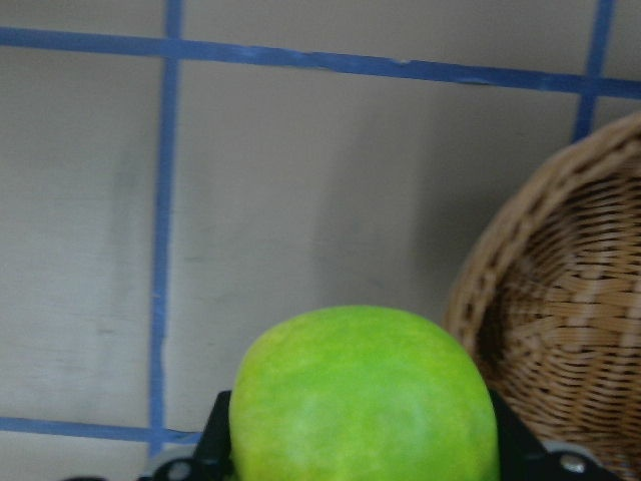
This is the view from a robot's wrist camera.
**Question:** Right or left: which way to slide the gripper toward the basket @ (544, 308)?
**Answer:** right

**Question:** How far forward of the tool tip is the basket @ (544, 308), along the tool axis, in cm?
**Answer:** 11.1 cm

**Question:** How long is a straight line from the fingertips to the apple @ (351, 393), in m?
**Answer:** 0.013 m

